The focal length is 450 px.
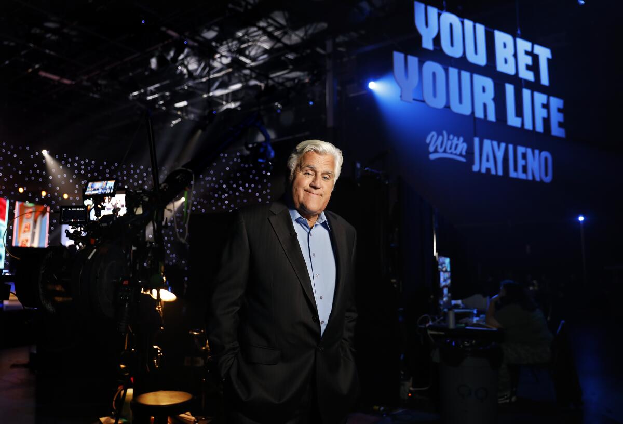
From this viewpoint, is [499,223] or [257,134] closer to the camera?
[499,223]

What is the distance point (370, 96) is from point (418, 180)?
2284 mm

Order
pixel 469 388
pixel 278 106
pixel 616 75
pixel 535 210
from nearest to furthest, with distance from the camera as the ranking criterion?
pixel 469 388, pixel 616 75, pixel 535 210, pixel 278 106

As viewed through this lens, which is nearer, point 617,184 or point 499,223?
point 617,184

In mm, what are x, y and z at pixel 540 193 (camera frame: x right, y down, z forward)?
(5293, -427, 10414)

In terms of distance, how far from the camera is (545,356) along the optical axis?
519 cm

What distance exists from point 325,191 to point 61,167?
14210 mm

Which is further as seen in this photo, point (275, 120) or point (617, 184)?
point (275, 120)

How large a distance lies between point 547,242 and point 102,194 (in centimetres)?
1163

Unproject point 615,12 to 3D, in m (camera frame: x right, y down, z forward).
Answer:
(5.65, -3.70, 8.36)

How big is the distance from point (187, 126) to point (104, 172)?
3.04 meters

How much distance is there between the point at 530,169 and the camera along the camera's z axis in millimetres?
8211

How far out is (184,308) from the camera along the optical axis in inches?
234

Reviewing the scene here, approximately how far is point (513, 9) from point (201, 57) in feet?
22.2

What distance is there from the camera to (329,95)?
8.34 m

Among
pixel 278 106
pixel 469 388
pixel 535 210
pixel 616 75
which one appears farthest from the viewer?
pixel 278 106

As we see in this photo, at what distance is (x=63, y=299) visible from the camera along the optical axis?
441cm

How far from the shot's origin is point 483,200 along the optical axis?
10875 mm

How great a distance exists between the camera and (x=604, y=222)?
35.6 feet

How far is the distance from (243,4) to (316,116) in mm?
4293

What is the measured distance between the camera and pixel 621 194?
956cm

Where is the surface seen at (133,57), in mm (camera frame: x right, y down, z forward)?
(-3957, -3427, 9984)

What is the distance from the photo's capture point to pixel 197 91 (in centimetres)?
1233
